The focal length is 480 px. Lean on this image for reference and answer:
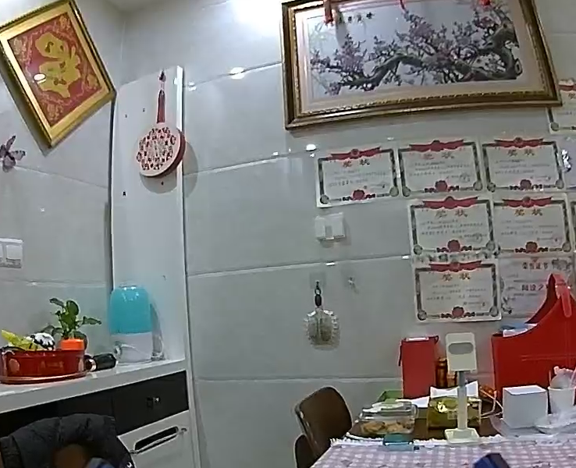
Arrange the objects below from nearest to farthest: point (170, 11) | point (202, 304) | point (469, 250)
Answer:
point (469, 250), point (202, 304), point (170, 11)

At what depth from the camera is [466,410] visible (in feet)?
3.08

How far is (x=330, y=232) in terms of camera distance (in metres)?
1.61

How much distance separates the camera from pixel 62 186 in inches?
64.74

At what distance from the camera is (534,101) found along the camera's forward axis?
1.43m

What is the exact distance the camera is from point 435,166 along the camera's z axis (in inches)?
60.21

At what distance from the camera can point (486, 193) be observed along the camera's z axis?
57.61 inches

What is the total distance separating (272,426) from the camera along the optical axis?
1583mm

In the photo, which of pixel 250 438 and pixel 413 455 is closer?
pixel 413 455

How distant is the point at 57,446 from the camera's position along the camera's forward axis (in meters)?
0.91

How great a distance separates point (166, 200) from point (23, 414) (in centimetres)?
101.7

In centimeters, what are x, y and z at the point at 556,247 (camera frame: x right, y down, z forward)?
(84.5, 0.9, 136.4)

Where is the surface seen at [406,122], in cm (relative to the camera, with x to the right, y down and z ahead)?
(39.5, -39.1, 158.4)

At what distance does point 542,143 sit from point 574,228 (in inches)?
11.60

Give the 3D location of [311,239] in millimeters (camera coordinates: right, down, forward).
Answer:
(80, 17, 1635)

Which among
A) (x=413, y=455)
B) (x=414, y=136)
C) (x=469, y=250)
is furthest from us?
(x=414, y=136)

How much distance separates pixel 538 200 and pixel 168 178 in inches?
52.14

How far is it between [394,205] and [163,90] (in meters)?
1.04

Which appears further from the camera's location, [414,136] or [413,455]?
[414,136]

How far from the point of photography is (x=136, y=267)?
1.82 m

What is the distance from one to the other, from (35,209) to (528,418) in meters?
1.62

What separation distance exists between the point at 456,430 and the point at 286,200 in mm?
993
